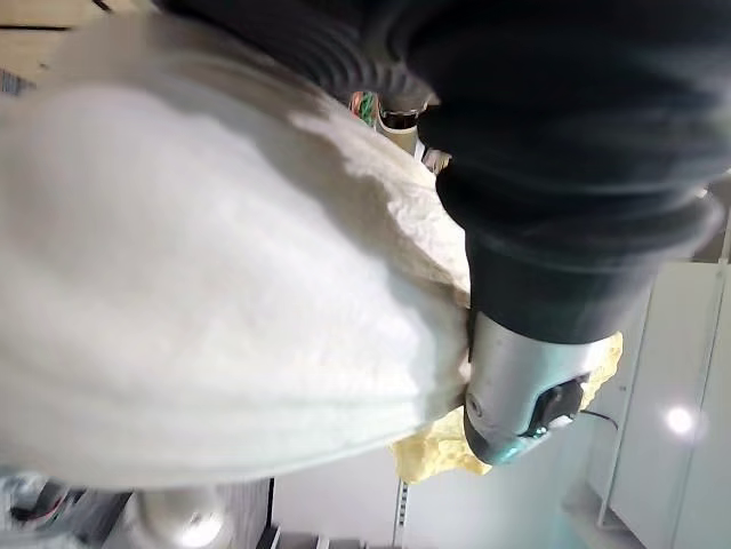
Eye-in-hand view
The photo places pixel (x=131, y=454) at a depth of 69 mm.
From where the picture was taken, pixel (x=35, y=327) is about 60 mm away.
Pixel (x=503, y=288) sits 77 mm from the camera.
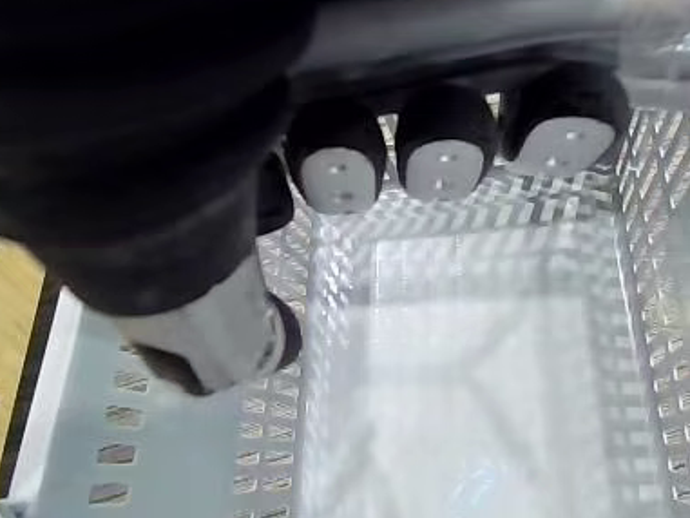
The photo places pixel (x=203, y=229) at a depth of 67 mm.
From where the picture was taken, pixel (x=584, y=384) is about 354 mm away.
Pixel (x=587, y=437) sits 344 mm from the camera.
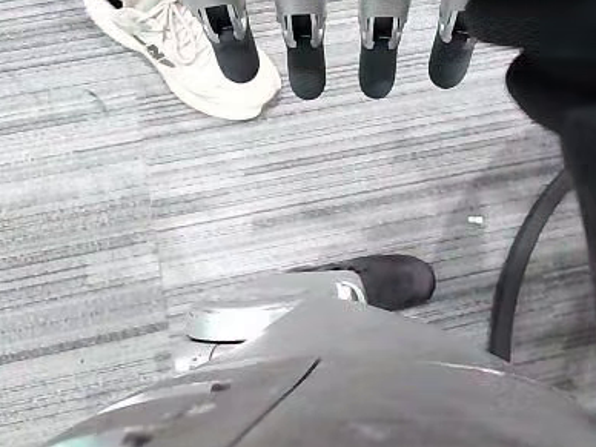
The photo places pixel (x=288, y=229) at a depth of 560 mm.
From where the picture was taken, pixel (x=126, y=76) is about 610 mm away.
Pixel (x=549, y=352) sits 508 mm from the camera.
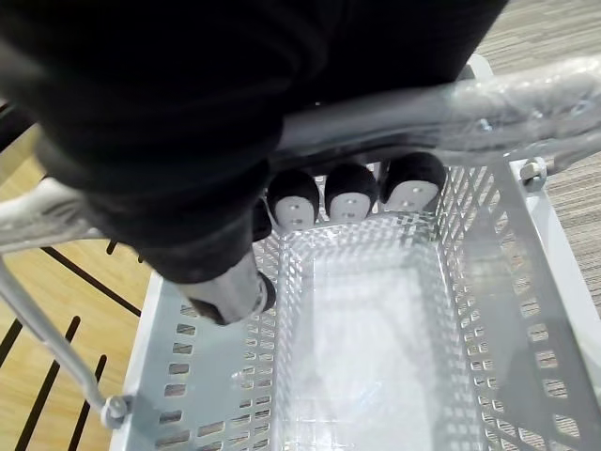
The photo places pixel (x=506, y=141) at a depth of 78 mm.
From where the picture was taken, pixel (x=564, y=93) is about 67 mm away.
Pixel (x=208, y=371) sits 236 mm from the camera.
